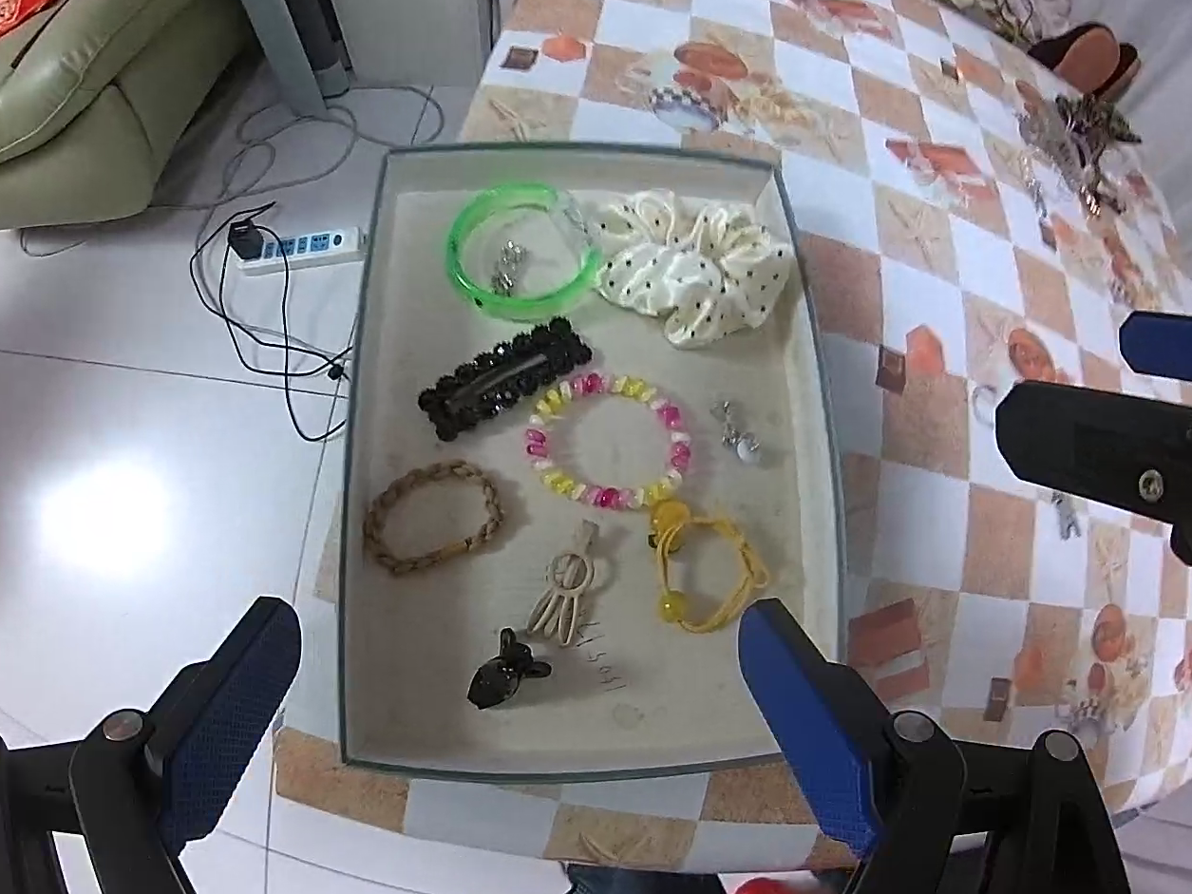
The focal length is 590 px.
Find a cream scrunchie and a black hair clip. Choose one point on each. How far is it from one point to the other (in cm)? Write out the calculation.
Cream scrunchie: pixel (699, 265), depth: about 25.0 cm
Black hair clip: pixel (524, 364), depth: about 26.7 cm
Gap in the image plane: about 9.1 cm
Depth gap = 26.7 - 25.0 = 1.7 cm
Distance = sqrt(gap in the image plane^2 + depth gap^2) = sqrt(9.1^2 + 1.7^2) = 9.3 cm
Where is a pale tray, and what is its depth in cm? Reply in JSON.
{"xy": [646, 694], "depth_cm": 23.6}
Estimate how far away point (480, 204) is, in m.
0.28
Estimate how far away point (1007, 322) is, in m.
0.28
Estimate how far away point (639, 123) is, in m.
0.32
